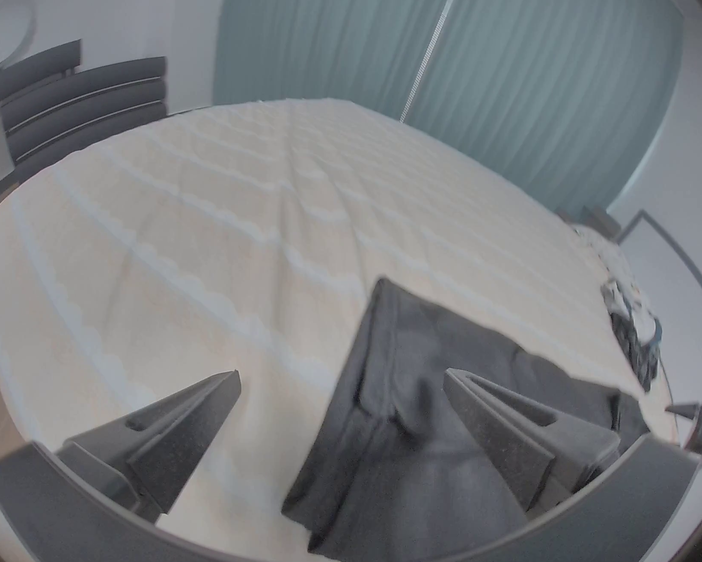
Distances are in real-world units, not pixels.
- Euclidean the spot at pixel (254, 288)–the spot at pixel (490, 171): 125 cm.
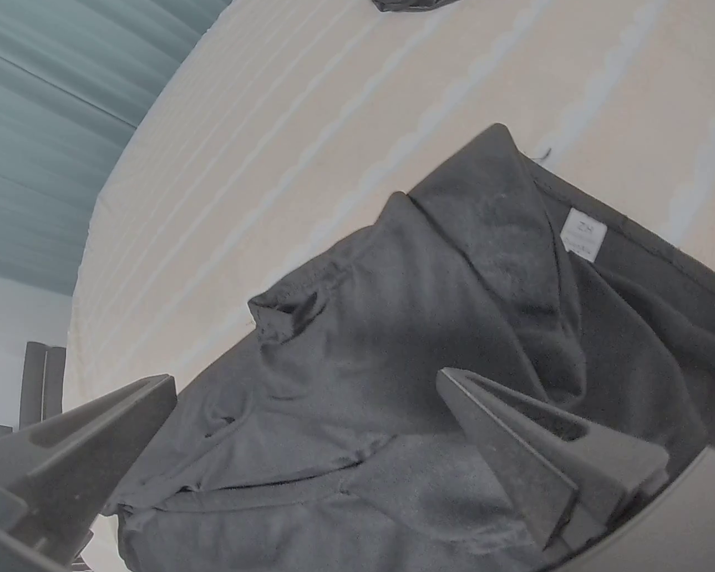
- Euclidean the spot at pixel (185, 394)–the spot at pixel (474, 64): 38 cm.
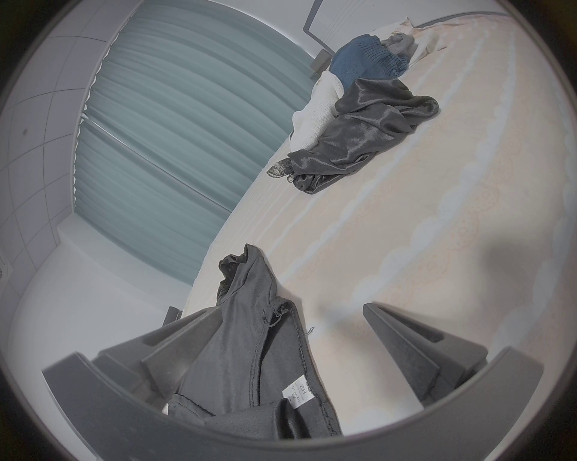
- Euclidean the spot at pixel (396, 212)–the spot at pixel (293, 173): 21 cm.
